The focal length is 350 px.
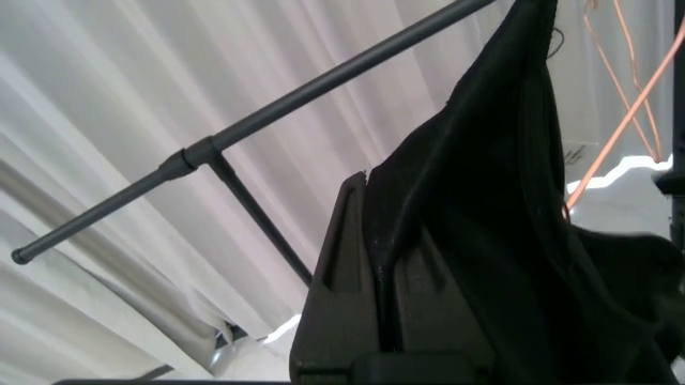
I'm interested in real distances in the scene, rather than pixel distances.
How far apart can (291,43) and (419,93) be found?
1.465 feet

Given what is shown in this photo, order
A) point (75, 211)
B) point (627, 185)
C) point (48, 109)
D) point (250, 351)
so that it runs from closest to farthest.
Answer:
point (48, 109), point (75, 211), point (627, 185), point (250, 351)

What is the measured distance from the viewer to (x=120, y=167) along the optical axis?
1.133 meters

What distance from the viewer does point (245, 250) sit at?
4.679ft

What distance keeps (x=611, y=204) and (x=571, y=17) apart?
747 mm

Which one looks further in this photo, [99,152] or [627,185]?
[627,185]

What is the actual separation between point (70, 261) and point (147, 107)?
66.8cm

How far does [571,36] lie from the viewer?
3.761 ft

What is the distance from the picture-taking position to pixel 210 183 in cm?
122.6

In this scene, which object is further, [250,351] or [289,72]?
[250,351]

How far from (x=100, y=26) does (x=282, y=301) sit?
48.86 inches

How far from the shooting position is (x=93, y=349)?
5.186 ft

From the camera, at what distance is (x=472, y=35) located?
1099 millimetres

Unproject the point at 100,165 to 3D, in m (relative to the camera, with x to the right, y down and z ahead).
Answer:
(-0.773, -0.093, 1.119)

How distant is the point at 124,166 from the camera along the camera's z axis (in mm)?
1136

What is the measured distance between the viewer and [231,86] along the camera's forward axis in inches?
42.26

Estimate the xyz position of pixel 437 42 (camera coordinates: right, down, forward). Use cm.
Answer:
(30.3, -47.4, 108.8)

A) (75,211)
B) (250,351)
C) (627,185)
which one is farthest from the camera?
(250,351)

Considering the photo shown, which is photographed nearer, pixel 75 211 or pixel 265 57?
pixel 265 57

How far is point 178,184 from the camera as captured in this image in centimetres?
120.2

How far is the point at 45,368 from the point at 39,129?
4.093 feet

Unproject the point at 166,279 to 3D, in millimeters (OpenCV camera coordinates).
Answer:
(-710, 350, 1426)

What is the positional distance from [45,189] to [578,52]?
6.070 ft
